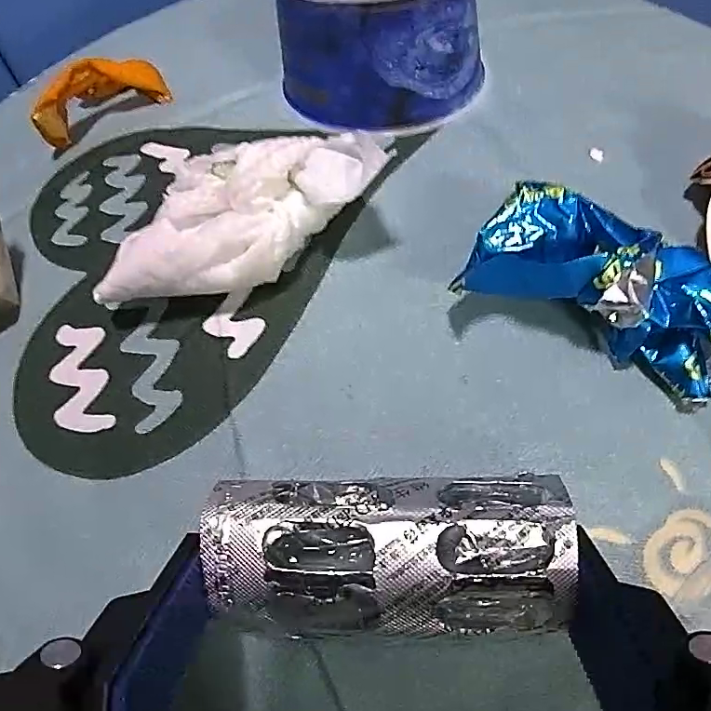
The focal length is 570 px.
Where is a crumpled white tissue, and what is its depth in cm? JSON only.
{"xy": [236, 222], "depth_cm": 14.7}
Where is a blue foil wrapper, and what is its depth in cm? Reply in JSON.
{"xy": [627, 288], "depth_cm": 12.9}
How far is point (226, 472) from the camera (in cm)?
14.2
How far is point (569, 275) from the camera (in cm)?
13.3
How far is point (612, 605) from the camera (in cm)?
8.5
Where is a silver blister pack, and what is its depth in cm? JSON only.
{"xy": [385, 557], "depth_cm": 10.2}
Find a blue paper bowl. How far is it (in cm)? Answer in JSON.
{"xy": [381, 27], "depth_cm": 15.3}
